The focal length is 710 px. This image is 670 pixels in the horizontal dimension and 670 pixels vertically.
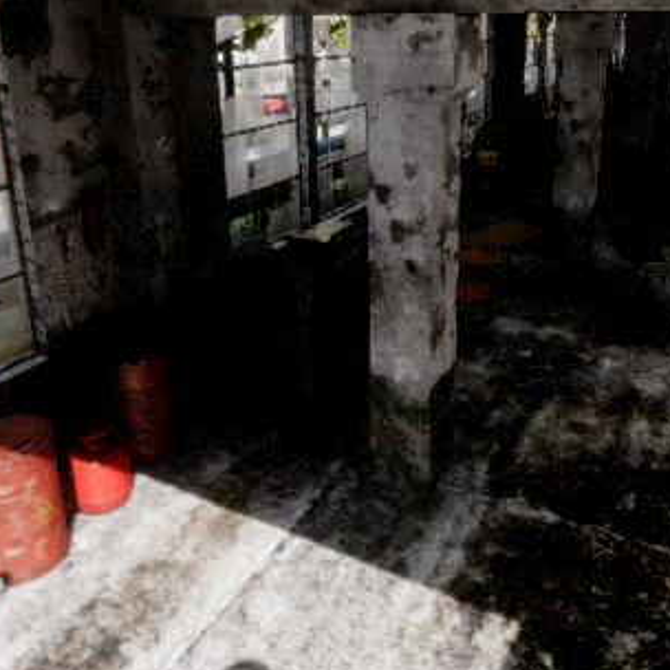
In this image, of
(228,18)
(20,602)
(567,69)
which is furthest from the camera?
(228,18)

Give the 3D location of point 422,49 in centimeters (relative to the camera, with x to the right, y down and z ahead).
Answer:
(62, -203, 470)

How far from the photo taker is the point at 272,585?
547 centimetres

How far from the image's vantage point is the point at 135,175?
21.8 feet

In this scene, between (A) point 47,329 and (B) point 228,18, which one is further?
(B) point 228,18

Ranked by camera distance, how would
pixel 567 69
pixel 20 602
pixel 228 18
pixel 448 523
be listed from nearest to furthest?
1. pixel 20 602
2. pixel 448 523
3. pixel 567 69
4. pixel 228 18

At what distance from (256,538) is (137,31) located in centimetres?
451

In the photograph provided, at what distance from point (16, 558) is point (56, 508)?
1.31 feet

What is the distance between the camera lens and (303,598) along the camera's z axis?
5.35 metres

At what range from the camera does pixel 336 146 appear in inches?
625

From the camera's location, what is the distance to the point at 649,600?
204 inches

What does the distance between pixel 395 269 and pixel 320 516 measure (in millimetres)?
2136

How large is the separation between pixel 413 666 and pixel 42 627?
2502mm

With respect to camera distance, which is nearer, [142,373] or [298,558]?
[298,558]

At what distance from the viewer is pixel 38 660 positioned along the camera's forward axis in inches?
197

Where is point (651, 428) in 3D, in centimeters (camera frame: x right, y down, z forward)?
(313, 87, 704)

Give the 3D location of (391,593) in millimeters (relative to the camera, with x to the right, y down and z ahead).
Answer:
(415, 1776, 5344)

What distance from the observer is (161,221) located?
7.04 m

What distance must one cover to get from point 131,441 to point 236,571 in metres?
1.82

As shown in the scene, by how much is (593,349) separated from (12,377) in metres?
6.35

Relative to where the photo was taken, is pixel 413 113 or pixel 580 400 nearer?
pixel 413 113

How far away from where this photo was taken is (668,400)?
24.6 feet

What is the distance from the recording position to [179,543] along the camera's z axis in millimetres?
5897
